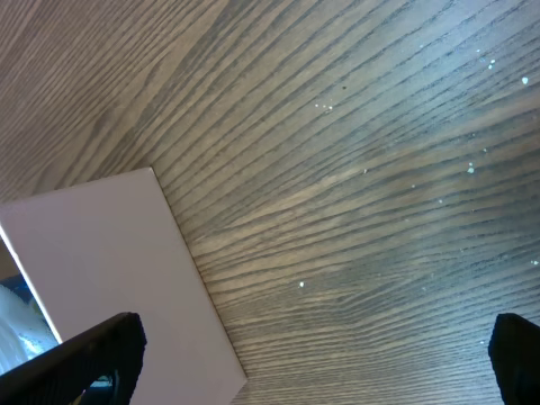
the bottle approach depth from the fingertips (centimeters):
7.7
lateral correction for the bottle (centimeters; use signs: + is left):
+16.8
